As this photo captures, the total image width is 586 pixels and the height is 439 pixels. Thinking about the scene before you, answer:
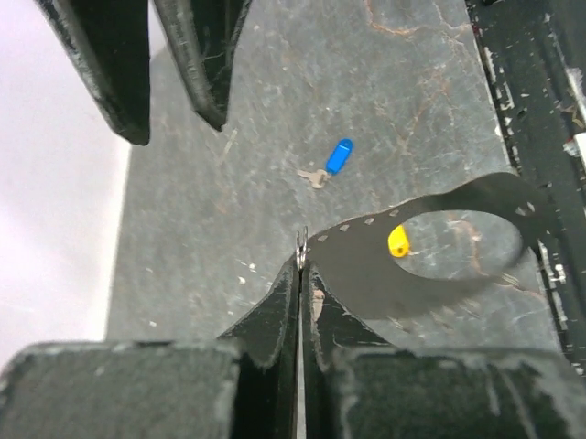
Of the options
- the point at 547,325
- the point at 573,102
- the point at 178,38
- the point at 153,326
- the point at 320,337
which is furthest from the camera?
the point at 153,326

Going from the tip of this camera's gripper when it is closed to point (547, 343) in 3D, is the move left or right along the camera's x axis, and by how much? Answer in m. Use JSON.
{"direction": "right", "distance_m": 0.200}

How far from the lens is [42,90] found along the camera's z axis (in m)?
0.790

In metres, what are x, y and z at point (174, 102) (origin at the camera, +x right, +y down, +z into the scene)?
(-0.240, -0.237, 0.810)

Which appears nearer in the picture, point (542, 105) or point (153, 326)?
point (542, 105)

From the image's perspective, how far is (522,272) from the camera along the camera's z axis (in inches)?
13.07

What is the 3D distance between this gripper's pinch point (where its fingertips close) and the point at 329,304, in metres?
0.047

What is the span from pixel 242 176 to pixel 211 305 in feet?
0.636

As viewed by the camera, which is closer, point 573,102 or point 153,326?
point 573,102

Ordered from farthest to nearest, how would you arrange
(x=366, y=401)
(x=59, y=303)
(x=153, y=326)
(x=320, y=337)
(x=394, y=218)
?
(x=59, y=303) → (x=153, y=326) → (x=394, y=218) → (x=320, y=337) → (x=366, y=401)

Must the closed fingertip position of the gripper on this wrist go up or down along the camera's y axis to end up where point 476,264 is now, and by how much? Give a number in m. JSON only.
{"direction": "down", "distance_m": 0.023}

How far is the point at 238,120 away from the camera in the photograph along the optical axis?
0.651 metres

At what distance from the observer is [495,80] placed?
0.394 metres

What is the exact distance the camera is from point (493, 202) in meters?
0.363

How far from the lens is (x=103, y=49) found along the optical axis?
11.9 centimetres

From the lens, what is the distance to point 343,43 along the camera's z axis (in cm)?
54.9

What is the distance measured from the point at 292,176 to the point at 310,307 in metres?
0.443

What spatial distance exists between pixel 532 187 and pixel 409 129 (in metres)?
0.148

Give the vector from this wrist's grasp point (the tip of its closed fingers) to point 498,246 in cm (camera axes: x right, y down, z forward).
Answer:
(18.2, 0.5, 20.0)

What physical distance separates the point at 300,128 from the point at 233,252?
0.657 ft

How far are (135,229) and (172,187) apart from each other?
121mm

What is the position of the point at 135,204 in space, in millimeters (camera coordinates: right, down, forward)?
(-311, -30, 790)

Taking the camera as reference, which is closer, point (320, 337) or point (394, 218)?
point (320, 337)

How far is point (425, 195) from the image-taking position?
1.339ft

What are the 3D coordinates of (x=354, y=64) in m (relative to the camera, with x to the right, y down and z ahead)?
(0.082, -0.207, 0.524)

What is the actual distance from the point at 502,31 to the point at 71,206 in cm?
76.3

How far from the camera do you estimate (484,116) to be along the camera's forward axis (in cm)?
39.1
